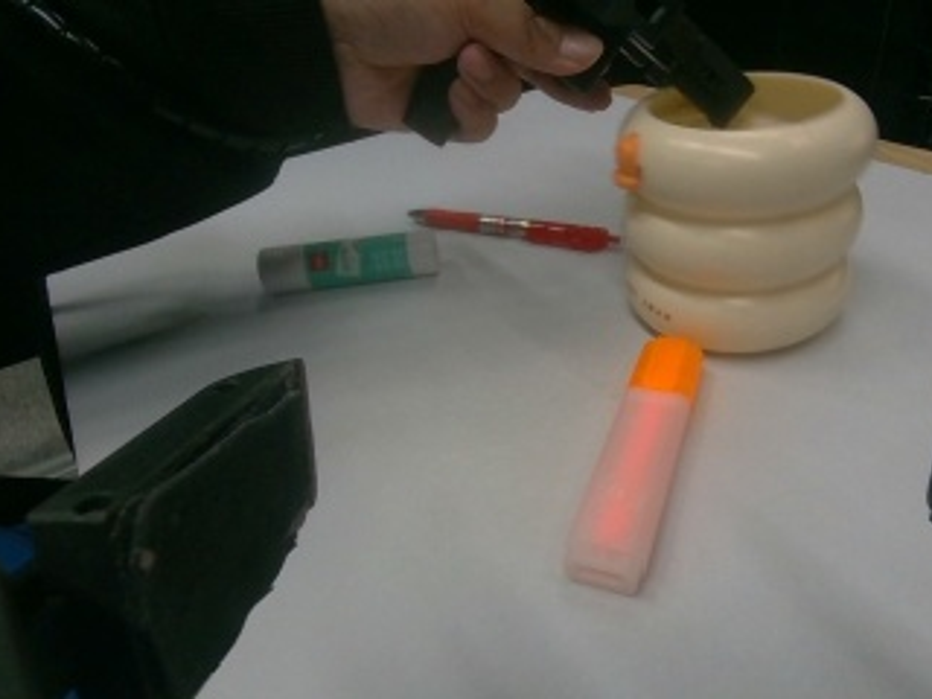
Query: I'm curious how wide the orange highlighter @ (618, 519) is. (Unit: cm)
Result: 2.6 cm
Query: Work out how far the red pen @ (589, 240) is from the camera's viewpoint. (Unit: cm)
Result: 36.9 cm
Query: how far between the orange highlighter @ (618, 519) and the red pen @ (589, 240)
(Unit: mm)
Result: 208 mm
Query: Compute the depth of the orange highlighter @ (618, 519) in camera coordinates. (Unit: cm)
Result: 19.7 cm
